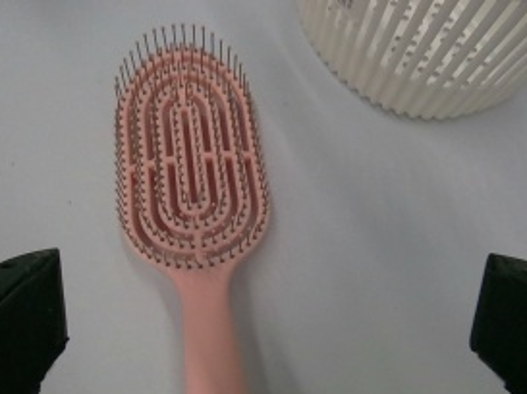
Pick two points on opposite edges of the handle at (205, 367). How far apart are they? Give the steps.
Physical size ≈ 2.2 cm
Opposite edges: (185, 369), (241, 365)
Apparent size = √((241 − 185)² + (369 − 365)²) = 56 px
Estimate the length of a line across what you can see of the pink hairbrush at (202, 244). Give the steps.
Physical size ≈ 5.5 cm
Opposite edges: (132, 244), (253, 244)
Apparent size = 253 − 132 = 121 px
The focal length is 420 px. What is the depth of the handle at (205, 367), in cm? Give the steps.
Depth = focal length × physical size / apparent size = 420 × 2.2 / 56 = 16.5 cm
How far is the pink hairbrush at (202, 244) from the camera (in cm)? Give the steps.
Depth = focal length × physical size / apparent size = 420 × 5.5 / 121 = 19.1 cm
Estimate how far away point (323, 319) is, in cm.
19.2
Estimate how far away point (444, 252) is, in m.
0.203
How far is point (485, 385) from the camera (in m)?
0.183
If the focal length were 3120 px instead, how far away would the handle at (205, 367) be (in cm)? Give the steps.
Depth = focal length × physical size / apparent size = 3120 × 2.2 / 56 = 122.6 cm
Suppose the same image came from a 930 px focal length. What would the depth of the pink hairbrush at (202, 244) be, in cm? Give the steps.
Depth = focal length × physical size / apparent size = 930 × 5.5 / 121 = 42.3 cm
